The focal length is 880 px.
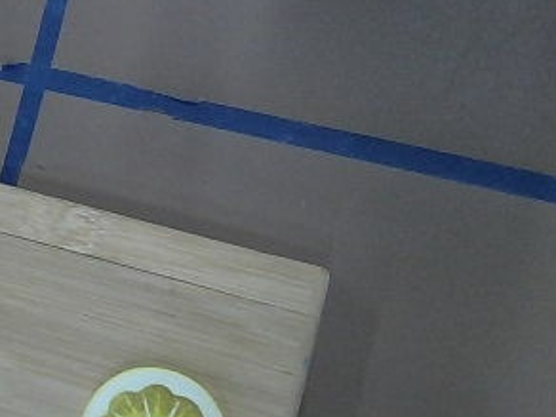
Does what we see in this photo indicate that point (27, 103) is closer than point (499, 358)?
No

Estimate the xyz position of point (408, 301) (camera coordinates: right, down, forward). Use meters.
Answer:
(0.049, 0.035, 0.346)

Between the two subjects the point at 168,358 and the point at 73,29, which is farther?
the point at 73,29

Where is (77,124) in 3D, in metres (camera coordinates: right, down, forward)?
(-0.085, -0.035, 0.365)

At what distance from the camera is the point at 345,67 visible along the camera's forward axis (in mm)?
354

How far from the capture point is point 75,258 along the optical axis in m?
0.343

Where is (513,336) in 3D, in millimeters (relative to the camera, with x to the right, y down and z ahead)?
(85, 47, 341)

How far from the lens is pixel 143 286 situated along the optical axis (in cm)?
33.9

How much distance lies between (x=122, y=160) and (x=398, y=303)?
0.124 meters

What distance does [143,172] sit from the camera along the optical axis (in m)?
0.360

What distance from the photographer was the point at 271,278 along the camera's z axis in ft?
1.100

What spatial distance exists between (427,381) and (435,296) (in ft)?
0.105

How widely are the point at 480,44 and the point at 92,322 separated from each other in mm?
184

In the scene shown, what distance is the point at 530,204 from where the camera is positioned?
1.127 feet

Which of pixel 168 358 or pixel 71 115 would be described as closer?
pixel 168 358

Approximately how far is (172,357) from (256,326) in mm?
34

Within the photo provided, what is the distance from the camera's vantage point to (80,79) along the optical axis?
1.200 feet

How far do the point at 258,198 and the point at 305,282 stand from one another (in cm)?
4.1

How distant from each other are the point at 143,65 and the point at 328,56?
0.076m

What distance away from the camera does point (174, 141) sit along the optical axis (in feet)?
1.179

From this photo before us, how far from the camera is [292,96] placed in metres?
0.355
